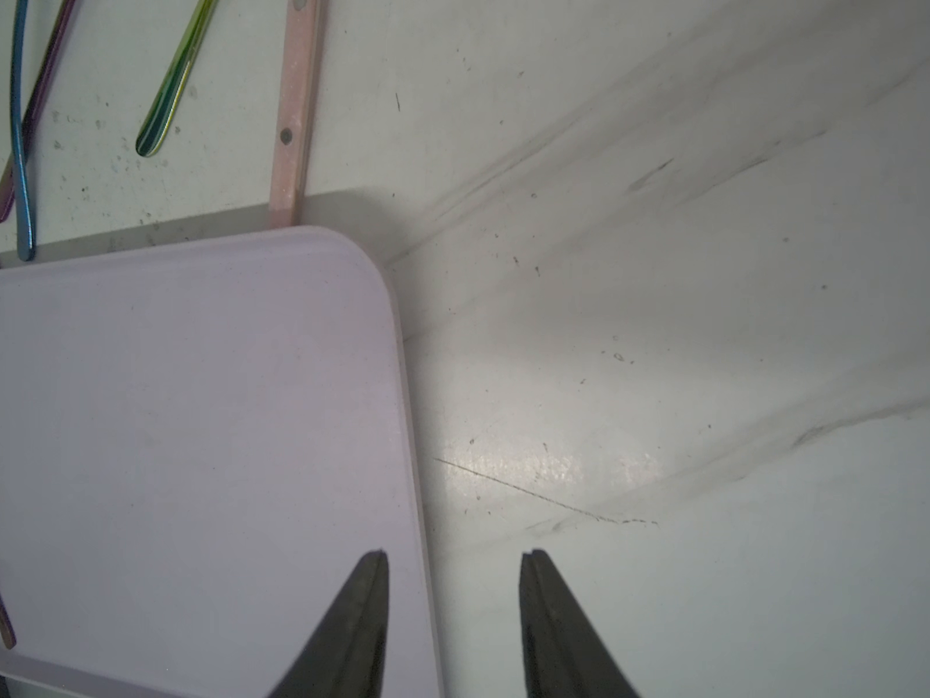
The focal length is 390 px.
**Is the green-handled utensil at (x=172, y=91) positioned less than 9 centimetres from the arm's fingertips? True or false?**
false

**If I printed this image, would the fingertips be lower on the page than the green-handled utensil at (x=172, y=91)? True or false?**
true

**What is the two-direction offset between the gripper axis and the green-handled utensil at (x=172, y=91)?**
left 13.5 centimetres / up 10.7 centimetres

